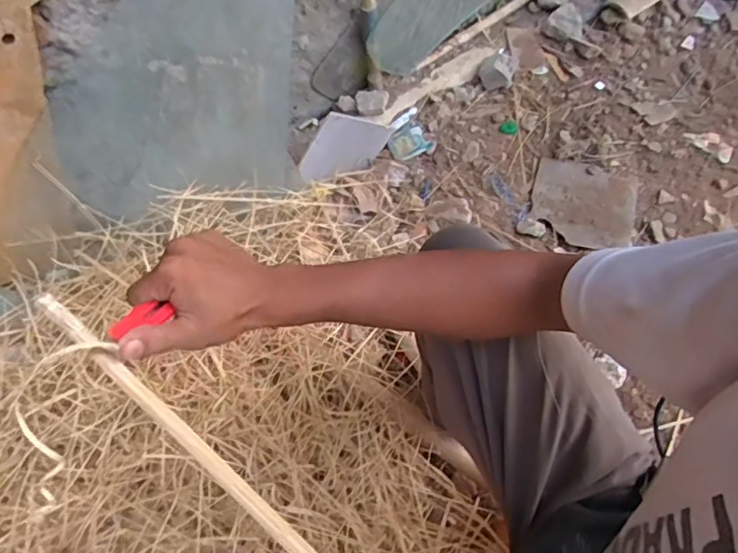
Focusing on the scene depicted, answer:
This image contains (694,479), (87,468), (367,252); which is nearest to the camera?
(694,479)

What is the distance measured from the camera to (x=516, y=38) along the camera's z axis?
1.307m

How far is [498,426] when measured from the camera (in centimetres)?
52.7

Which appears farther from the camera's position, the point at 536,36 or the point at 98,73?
the point at 536,36

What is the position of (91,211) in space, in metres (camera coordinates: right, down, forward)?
(-0.465, -0.109, 0.959)

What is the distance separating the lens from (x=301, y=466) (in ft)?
2.628

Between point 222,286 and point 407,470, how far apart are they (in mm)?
508

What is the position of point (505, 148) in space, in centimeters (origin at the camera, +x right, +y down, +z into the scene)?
(30.9, -28.9, 120.1)

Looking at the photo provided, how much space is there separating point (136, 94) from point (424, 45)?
2.175ft

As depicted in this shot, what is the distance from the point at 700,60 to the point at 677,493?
1.365 m

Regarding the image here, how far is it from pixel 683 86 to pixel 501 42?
1.526 ft

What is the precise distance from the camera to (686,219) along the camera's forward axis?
107.7 centimetres

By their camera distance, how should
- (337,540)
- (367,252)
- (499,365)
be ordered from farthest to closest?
(367,252)
(337,540)
(499,365)

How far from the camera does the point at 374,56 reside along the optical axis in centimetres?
117.1

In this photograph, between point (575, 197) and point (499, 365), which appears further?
point (575, 197)

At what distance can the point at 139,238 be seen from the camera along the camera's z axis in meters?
0.957

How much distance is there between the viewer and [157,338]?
370mm

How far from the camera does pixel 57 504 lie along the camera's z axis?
801 millimetres

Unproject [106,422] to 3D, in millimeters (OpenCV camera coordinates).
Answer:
(-398, 223, 866)

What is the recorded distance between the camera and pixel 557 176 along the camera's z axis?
114.5cm

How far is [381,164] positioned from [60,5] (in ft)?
1.965

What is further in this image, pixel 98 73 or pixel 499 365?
pixel 98 73

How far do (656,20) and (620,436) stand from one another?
128.7 centimetres
